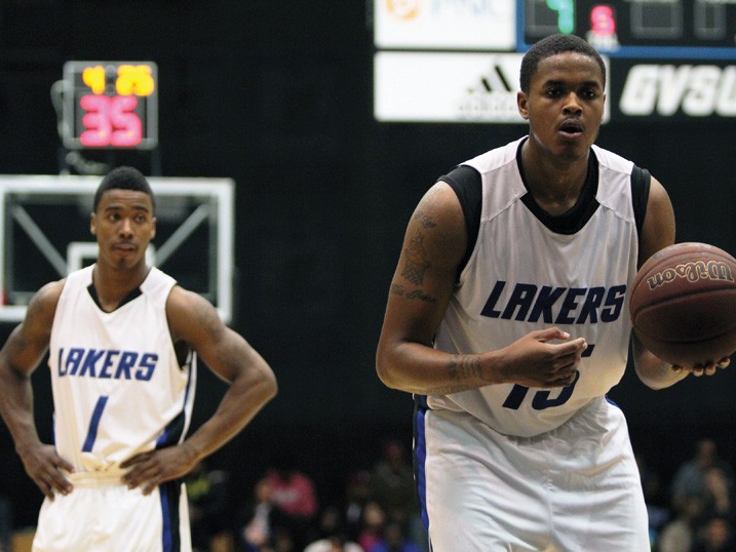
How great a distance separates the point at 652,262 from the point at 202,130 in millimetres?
8596

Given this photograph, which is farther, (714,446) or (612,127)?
(714,446)

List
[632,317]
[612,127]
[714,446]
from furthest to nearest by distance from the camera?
[714,446] → [612,127] → [632,317]

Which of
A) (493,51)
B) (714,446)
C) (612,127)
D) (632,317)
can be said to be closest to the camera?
(632,317)

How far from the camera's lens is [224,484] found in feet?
43.4

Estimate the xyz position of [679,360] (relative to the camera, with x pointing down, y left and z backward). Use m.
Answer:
(0.22, -0.82, -3.63)

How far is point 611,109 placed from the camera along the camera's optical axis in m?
9.99

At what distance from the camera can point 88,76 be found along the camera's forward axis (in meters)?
10.5

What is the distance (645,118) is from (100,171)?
4172mm

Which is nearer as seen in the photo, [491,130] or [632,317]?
[632,317]

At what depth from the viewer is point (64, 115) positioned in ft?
34.6

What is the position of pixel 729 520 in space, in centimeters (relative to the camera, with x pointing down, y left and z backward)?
(218, -321, -1225)

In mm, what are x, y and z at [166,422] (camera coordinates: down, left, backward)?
(506, 697, -4780)

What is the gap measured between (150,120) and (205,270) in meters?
1.39

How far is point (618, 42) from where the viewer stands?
31.6 ft

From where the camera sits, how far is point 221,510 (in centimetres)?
1261

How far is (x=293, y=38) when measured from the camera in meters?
12.2

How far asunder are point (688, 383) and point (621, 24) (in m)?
4.61

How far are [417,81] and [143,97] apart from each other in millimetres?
2128

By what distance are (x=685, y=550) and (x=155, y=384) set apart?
8.45 m

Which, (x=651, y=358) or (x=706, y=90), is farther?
(x=706, y=90)

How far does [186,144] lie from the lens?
11874 millimetres

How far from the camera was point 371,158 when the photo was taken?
12.2 metres
